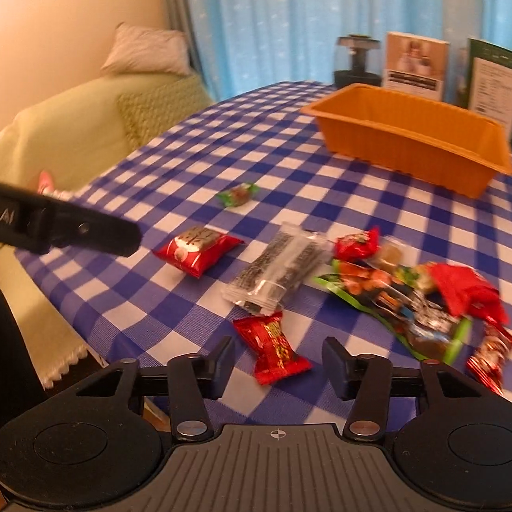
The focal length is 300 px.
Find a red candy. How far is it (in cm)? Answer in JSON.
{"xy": [275, 349], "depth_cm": 17.5}
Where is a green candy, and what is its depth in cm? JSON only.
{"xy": [238, 193], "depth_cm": 30.4}
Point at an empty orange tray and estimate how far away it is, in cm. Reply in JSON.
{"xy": [409, 138], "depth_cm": 28.5}
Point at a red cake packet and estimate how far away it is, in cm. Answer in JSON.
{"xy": [197, 247], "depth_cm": 22.1}
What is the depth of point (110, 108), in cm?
105.0
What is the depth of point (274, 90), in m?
0.699
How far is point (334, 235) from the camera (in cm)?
26.6
